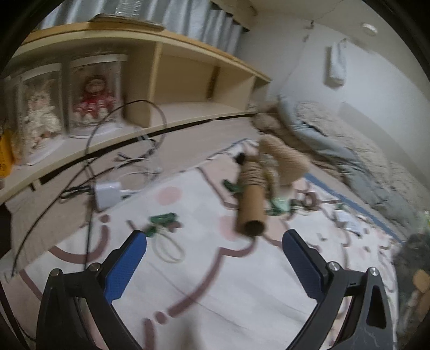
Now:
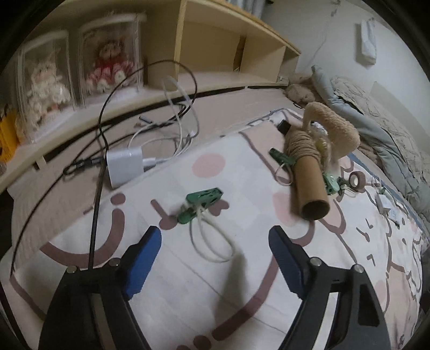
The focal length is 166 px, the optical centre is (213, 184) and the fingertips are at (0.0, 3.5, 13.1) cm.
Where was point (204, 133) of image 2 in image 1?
[170, 167]
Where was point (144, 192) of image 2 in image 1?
[123, 214]
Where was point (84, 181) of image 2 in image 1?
[77, 204]
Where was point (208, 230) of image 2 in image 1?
[166, 241]
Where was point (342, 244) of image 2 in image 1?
[283, 255]
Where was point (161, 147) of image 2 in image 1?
[135, 180]
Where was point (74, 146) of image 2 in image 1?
[65, 173]
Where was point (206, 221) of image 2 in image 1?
[164, 235]
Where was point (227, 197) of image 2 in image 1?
[182, 219]
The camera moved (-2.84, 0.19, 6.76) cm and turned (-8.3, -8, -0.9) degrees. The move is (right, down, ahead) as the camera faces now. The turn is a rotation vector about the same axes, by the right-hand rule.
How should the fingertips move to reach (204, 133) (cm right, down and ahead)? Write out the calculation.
Same point in image 1: (170, 167)
Lens distortion: too large to triangulate
Depth by eye ≈ 27.5 cm
Right of the camera ≈ -1.5 cm
Down from the camera ≈ -8.8 cm
From the fingertips = (right, down, depth) − fingertips = (-1.5, -8.8, 27.5) − (0.0, 3.5, 13.1) = (-1.5, -12.3, 14.4) cm
Between the fingers? no
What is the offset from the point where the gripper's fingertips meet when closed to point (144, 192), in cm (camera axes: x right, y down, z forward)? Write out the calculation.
Same point in image 1: (123, 214)
Lens distortion: too large to triangulate
Depth by eye ≈ 14.3 cm
Right of the camera ≈ -6.3 cm
Down from the camera ≈ 0.7 cm
From the fingertips = (right, down, depth) − fingertips = (-6.3, 0.7, 14.3) − (0.0, 3.5, 13.1) = (-6.3, -2.8, 1.2) cm
Between the fingers? no
